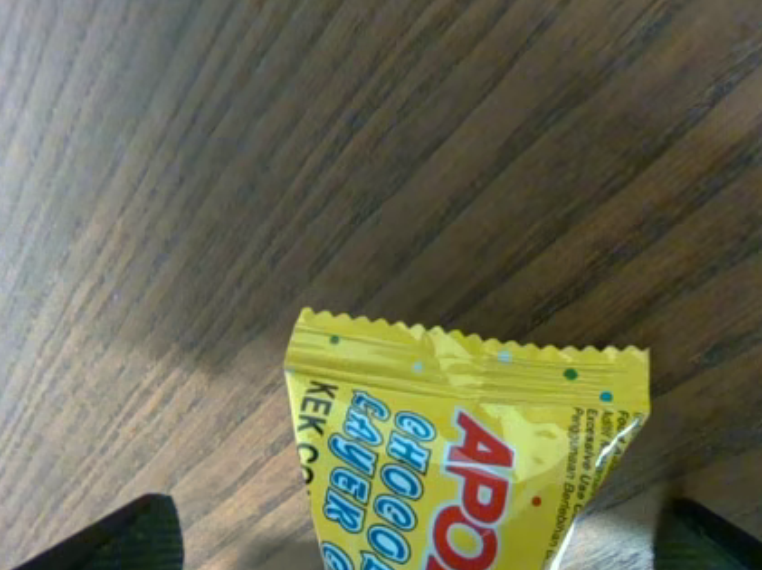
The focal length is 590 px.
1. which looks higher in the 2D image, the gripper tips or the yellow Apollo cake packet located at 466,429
the yellow Apollo cake packet located at 466,429
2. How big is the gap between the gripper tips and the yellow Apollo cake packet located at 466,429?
0.03 meters
